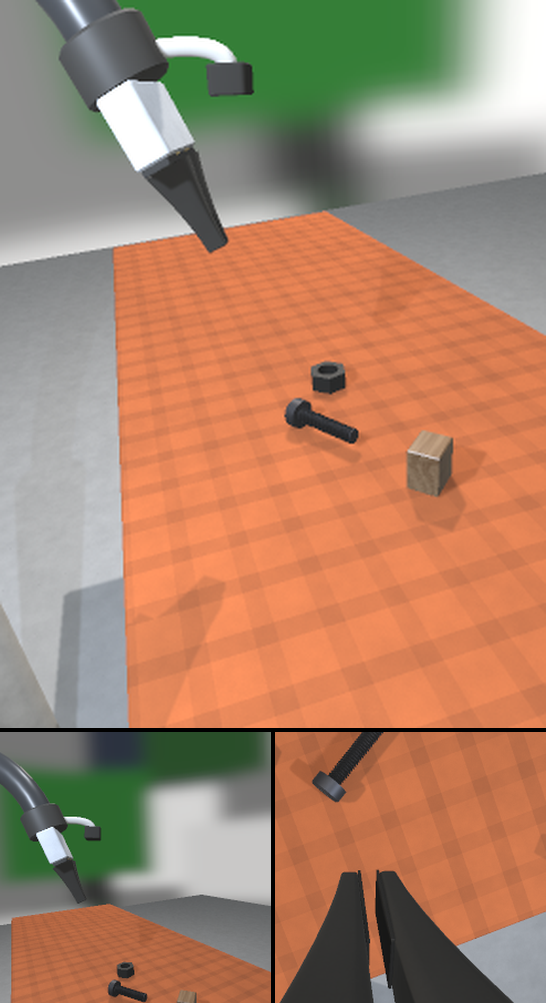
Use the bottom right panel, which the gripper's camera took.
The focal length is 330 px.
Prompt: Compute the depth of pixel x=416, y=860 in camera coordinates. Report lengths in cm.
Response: approx. 33.2 cm

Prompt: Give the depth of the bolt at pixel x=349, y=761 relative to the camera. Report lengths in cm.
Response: approx. 28.2 cm

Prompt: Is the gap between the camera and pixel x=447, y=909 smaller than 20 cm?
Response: no

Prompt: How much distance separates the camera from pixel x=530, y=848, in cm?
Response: approx. 36.0 cm

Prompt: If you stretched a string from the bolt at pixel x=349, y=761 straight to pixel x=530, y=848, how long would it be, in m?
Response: approx. 0.197 m

